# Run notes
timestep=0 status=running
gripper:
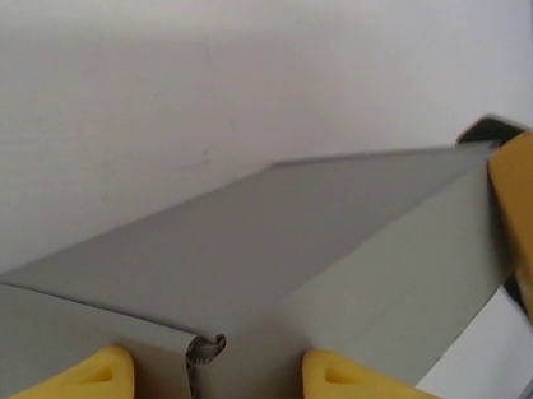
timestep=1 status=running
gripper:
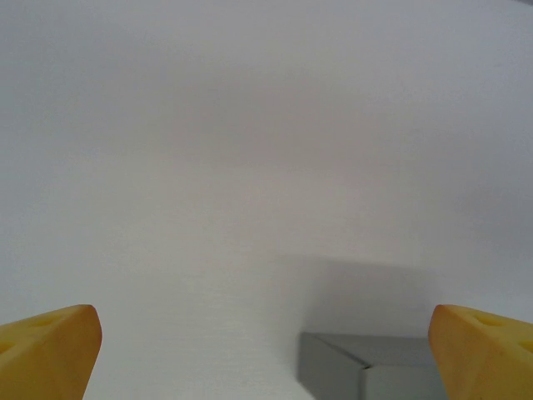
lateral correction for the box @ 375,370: right
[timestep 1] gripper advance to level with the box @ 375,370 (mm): 50
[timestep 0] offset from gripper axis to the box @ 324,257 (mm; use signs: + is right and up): (+19, +17)
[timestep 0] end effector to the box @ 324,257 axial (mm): 15
